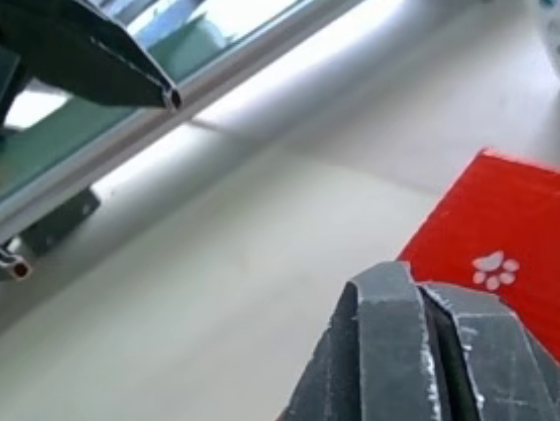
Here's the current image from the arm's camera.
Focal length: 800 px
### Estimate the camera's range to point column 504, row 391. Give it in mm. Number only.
70

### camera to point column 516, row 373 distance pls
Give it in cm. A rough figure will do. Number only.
7

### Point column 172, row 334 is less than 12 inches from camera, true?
No.

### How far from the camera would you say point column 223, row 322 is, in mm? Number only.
403

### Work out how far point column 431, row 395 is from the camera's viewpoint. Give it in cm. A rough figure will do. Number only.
7

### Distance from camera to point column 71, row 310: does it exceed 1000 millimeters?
No.

